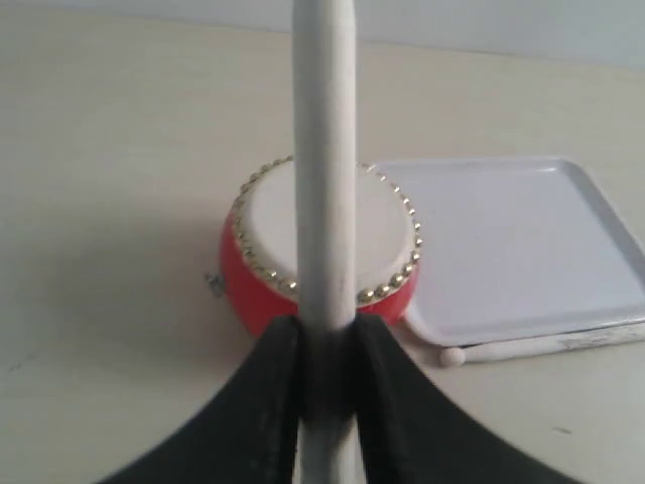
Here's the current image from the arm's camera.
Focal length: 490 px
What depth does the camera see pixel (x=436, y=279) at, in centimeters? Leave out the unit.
42.4
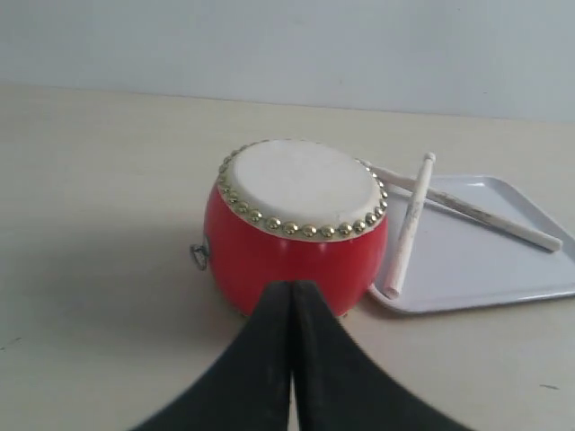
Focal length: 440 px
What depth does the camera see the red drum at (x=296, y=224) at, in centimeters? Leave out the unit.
27.4
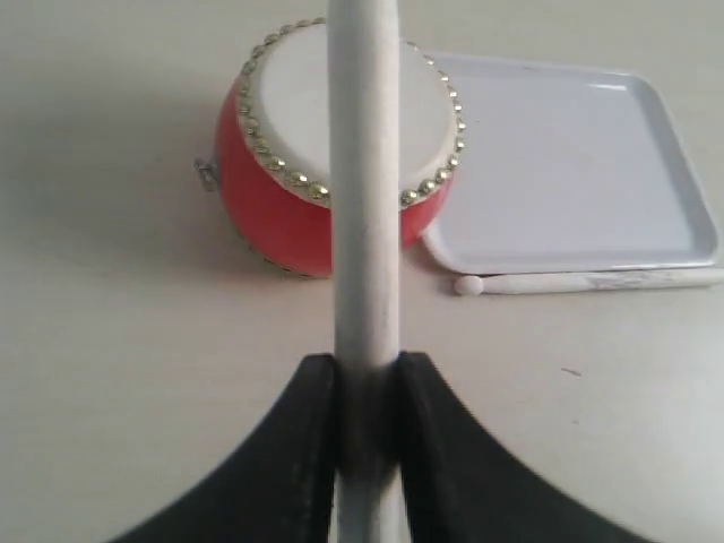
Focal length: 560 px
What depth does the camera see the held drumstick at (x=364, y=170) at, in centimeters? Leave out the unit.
10.4
